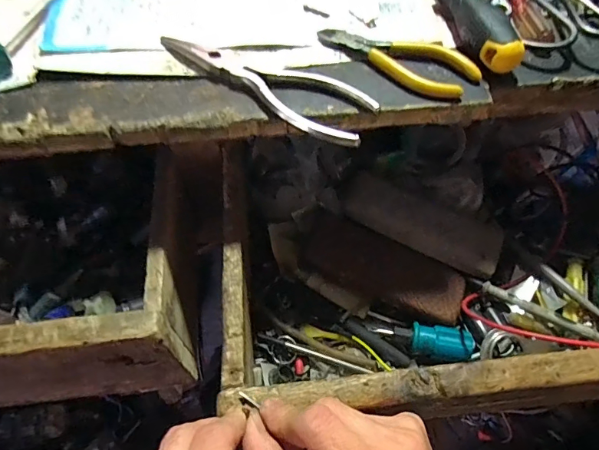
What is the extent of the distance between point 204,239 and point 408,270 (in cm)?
18.4

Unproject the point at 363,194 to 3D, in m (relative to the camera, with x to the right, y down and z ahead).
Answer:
(0.062, -0.029, 0.415)

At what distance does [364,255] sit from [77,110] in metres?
0.252

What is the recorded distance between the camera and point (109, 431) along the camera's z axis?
0.871 metres

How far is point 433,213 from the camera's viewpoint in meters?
0.404

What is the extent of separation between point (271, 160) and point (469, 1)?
20.8cm

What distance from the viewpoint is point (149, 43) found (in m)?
0.302

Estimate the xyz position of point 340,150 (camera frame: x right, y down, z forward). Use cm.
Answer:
(4.2, -7.5, 43.4)

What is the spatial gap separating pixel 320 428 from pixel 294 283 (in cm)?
18.7

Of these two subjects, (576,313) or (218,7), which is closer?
(218,7)

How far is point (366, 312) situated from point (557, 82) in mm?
235

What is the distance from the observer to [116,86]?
0.284 m

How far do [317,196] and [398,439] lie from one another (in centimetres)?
23.6

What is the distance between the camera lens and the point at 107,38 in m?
0.303

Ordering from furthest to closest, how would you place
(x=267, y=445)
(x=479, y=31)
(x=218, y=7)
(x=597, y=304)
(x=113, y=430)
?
1. (x=113, y=430)
2. (x=597, y=304)
3. (x=218, y=7)
4. (x=479, y=31)
5. (x=267, y=445)

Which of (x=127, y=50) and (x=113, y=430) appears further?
(x=113, y=430)

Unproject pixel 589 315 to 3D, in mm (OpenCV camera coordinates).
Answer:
(253, 79, 371)

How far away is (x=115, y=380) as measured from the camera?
0.344 metres

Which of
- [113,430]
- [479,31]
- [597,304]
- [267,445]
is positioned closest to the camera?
[267,445]

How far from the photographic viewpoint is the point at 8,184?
0.362m

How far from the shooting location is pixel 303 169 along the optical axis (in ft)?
1.349

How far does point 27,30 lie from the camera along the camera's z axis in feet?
1.004

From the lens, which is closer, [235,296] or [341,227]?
[235,296]
